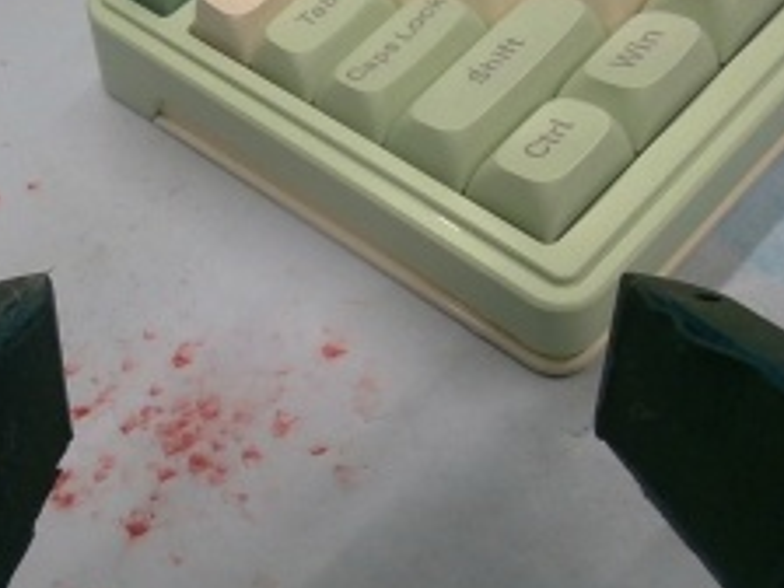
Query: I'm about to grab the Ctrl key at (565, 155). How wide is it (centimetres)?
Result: About 2.3 centimetres
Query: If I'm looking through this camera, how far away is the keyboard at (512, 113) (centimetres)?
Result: About 13.0 centimetres
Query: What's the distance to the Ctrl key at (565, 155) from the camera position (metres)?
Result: About 0.121 metres
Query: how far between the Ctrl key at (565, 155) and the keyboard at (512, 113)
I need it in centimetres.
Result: About 1.5 centimetres
